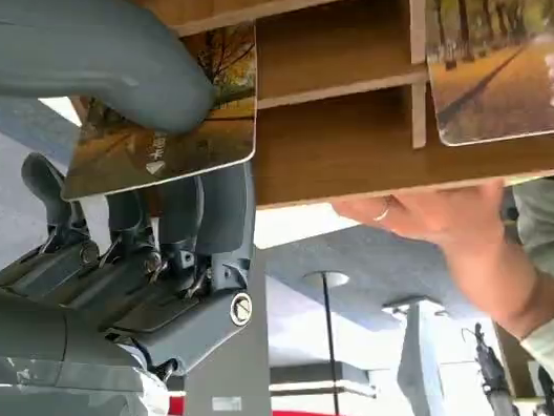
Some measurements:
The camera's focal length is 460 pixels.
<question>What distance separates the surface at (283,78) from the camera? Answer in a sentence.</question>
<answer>That's 5 in.</answer>
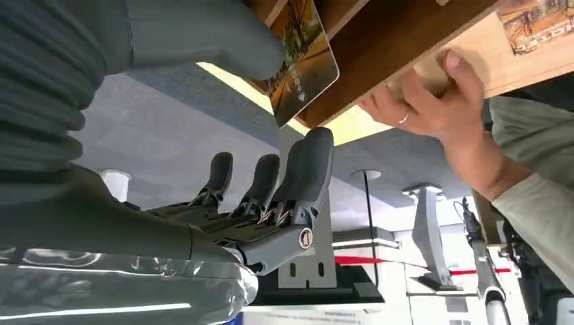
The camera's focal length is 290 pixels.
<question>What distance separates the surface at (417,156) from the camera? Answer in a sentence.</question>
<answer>That's 104 in.</answer>
